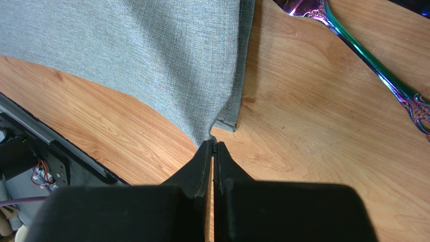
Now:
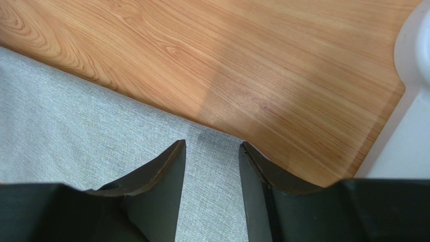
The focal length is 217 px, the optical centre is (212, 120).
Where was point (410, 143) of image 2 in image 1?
out of view
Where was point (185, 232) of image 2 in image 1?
out of view
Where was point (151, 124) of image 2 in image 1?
out of view
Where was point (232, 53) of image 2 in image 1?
out of view
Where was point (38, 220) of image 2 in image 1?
on the gripper
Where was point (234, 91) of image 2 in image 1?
out of view
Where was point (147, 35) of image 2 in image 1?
out of view
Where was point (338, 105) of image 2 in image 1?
out of view
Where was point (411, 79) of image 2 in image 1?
out of view
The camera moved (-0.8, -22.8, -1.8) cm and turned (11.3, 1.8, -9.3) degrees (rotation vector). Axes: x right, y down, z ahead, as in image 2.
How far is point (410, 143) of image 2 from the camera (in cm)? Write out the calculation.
Match in image 1: out of view, so can't triangulate
Depth by eye ≈ 9.6 cm
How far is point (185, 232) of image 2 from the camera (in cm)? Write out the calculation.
Match in image 1: out of view, so can't triangulate
Depth by eye ≈ 19.8 cm
